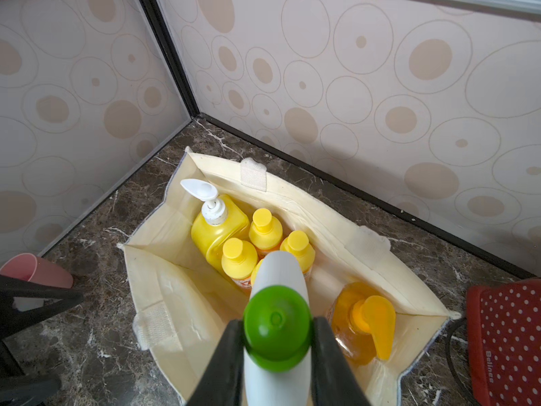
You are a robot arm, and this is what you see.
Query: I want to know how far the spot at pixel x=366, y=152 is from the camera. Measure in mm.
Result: 546 millimeters
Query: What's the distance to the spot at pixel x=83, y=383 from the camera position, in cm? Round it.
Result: 45 centimeters
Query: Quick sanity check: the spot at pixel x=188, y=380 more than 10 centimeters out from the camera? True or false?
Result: true
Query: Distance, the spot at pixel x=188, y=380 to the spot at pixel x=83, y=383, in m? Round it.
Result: 0.38 meters
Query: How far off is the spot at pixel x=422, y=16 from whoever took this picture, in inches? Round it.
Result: 12 inches
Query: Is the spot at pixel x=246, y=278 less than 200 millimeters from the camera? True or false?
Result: false
